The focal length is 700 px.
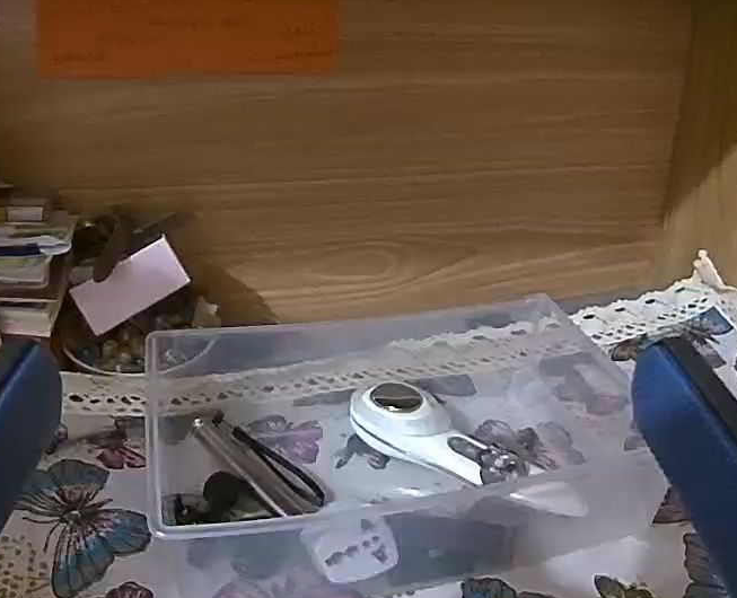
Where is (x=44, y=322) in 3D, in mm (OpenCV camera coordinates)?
(-187, 20, 375)

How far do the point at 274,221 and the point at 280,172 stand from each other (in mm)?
39

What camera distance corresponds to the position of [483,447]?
15.83 inches

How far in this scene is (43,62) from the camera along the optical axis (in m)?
0.399

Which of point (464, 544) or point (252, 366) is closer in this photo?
point (464, 544)

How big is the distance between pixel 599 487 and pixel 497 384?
172mm

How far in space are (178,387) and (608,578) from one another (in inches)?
10.80

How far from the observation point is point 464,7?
0.466m

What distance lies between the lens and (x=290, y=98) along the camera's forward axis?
463 millimetres

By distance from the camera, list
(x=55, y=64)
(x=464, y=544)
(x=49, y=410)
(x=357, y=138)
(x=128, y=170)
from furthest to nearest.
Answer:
(x=357, y=138)
(x=128, y=170)
(x=55, y=64)
(x=464, y=544)
(x=49, y=410)

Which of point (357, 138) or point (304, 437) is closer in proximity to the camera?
point (304, 437)

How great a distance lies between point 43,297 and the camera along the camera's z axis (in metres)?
0.364

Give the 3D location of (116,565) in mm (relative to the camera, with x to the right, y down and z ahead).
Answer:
(-124, 142, 321)

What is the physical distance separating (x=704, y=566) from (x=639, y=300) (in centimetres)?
26.8

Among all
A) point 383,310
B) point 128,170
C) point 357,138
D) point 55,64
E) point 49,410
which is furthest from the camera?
point 383,310

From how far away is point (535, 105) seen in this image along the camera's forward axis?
523 millimetres

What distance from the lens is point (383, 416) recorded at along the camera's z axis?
402 mm

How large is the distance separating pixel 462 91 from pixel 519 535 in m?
0.323

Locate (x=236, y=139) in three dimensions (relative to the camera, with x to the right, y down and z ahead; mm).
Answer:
(-92, -110, 467)

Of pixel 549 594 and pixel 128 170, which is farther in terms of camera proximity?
pixel 128 170

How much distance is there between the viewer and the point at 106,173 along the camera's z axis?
17.70 inches

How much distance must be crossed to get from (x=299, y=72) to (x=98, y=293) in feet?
0.662

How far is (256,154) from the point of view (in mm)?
476
